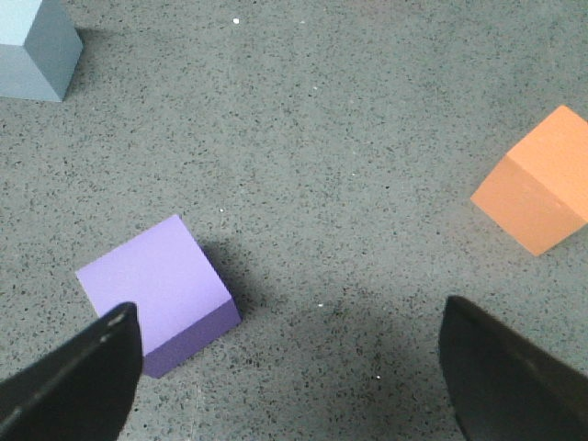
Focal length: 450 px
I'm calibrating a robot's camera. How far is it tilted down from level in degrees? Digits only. 66
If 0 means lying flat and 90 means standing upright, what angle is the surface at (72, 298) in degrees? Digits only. 0
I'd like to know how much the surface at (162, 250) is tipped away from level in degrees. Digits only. 1
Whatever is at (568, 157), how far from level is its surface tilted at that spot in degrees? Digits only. 2
